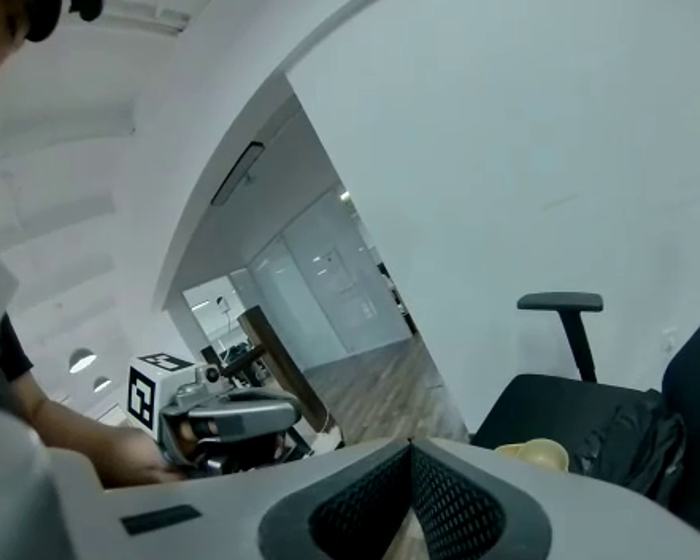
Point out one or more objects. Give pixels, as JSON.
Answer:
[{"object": "dish", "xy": [542, 452]}]

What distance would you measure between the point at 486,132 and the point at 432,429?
164.0 centimetres

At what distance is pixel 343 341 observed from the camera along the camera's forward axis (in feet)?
12.953

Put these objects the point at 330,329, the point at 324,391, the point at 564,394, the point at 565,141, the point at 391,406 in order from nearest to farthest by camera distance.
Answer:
the point at 564,394 < the point at 565,141 < the point at 391,406 < the point at 324,391 < the point at 330,329

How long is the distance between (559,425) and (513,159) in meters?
0.839

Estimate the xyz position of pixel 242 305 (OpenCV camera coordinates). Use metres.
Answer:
(-1.988, 0.419, 4.418)

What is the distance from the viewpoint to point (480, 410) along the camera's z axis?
3.136 ft

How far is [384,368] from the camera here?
270.3cm

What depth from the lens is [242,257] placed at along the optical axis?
4479mm

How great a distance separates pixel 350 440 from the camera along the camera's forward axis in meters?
1.704

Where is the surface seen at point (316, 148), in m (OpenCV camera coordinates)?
(-0.466, -1.671, 3.028)

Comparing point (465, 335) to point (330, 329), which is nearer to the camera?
point (465, 335)

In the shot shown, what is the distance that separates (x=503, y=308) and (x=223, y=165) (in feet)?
5.807

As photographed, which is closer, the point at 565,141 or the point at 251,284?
the point at 565,141

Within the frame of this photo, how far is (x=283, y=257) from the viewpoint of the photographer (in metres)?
4.129

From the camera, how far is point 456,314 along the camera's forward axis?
2.968 feet

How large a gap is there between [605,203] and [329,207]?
3.168m

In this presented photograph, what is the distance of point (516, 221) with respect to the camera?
69.8cm
